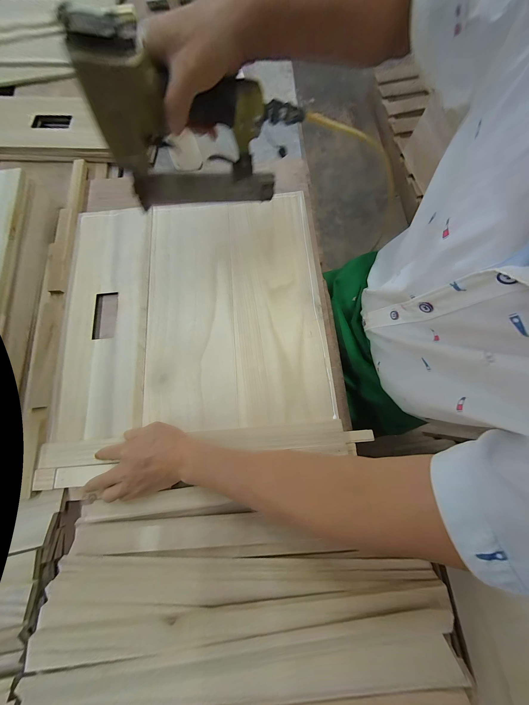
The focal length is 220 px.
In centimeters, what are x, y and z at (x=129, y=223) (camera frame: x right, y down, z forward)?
(-26.5, -25.2, 44.0)

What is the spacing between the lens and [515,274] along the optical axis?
0.437 ft

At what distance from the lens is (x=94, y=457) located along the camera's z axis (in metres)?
0.33

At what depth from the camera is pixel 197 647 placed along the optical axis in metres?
0.22

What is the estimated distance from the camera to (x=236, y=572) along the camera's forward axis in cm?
25.2

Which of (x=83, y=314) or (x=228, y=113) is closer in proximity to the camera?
(x=228, y=113)

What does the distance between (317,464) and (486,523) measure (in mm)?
118

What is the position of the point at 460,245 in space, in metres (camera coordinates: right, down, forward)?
(0.153, -0.084, 0.175)

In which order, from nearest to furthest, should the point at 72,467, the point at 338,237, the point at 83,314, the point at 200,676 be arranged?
the point at 200,676, the point at 72,467, the point at 83,314, the point at 338,237

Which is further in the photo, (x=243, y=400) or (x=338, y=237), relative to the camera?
(x=338, y=237)

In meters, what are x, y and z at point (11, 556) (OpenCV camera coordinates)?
(-0.328, 0.265, 0.292)

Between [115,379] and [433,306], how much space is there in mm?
447

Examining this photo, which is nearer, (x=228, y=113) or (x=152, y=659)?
(x=152, y=659)

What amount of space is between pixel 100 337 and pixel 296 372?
350mm

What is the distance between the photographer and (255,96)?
0.871 ft

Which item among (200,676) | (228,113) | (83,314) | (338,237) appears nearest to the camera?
(200,676)

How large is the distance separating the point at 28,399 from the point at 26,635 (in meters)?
0.29

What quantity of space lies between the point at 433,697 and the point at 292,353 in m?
0.35

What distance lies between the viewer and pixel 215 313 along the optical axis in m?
0.40

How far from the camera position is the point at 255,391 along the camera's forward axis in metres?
0.36

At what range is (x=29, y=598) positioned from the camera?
0.27 meters

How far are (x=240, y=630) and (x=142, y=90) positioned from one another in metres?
0.55

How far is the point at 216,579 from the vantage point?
250 millimetres
